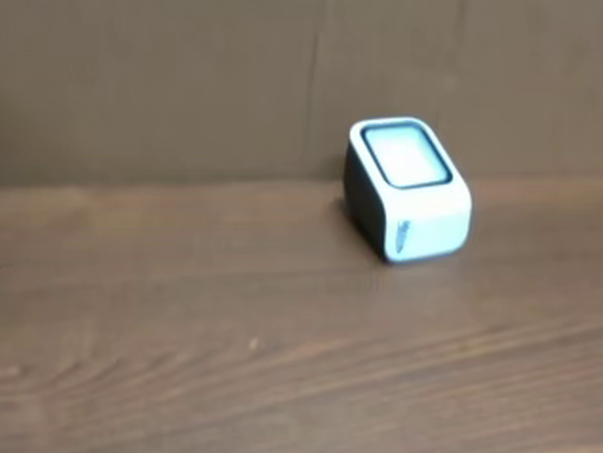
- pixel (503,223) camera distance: 25.1 in
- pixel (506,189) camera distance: 27.4 in
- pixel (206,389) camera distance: 16.5 in
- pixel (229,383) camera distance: 16.8 in
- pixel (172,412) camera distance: 15.7 in
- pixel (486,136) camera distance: 27.8 in
